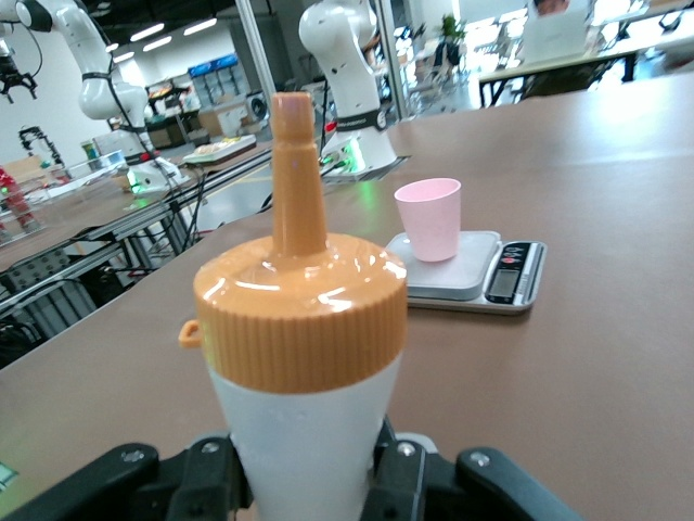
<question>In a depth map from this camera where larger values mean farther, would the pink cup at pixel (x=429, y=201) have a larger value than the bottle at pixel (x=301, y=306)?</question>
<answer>yes</answer>
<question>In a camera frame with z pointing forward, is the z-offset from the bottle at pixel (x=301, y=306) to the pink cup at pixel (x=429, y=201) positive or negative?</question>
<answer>positive</answer>
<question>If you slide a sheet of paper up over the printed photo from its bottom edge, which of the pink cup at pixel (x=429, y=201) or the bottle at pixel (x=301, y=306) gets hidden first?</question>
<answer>the bottle</answer>
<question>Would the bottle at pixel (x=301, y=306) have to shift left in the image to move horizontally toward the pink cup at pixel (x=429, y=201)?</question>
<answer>no</answer>
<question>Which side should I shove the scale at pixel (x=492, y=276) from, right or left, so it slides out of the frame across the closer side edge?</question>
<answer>left</answer>
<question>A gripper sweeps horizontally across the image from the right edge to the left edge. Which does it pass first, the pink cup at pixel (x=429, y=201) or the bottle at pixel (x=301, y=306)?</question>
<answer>the pink cup</answer>
